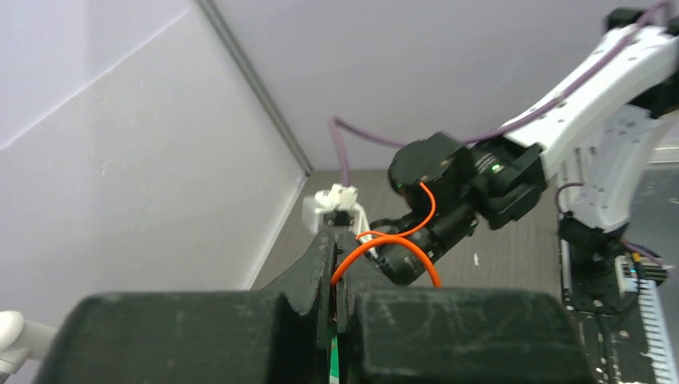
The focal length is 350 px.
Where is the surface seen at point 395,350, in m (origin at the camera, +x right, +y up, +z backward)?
(0.005, -0.014, -0.031)

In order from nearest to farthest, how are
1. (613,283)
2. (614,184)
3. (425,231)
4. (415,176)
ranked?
(415,176)
(425,231)
(614,184)
(613,283)

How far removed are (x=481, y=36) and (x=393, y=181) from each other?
0.544 m

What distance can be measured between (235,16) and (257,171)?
401 mm

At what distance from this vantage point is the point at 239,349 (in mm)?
31

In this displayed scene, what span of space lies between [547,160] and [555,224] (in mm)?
464

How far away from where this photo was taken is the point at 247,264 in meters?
0.952

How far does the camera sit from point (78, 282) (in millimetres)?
597

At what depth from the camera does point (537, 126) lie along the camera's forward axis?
0.351 meters

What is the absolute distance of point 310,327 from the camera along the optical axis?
48mm

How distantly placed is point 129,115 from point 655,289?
0.998 meters

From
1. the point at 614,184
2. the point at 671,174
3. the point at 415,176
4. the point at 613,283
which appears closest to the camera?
the point at 415,176

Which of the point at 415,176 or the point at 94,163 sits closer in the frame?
the point at 415,176

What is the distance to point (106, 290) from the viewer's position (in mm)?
638

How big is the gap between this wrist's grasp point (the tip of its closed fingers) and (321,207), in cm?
14.8

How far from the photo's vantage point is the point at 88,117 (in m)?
0.613

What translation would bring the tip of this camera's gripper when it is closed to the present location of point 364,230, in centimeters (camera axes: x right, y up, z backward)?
(2.5, -1.5, -16.0)

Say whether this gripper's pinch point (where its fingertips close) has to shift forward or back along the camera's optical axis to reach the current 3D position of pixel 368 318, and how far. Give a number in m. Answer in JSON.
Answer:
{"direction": "back", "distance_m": 0.115}

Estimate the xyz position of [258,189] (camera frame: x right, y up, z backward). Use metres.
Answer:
(-0.233, 0.014, -0.997)

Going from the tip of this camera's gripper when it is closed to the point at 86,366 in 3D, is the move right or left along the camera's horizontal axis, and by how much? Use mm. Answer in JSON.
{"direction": "left", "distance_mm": 20}

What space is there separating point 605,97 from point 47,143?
777 mm

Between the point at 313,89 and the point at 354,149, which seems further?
the point at 354,149

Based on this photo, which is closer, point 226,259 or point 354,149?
point 226,259

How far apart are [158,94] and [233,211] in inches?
13.12

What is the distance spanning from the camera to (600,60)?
0.354 m

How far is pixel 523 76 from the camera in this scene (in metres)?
0.724

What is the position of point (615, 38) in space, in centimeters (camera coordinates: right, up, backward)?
(29.3, 16.5, -36.4)
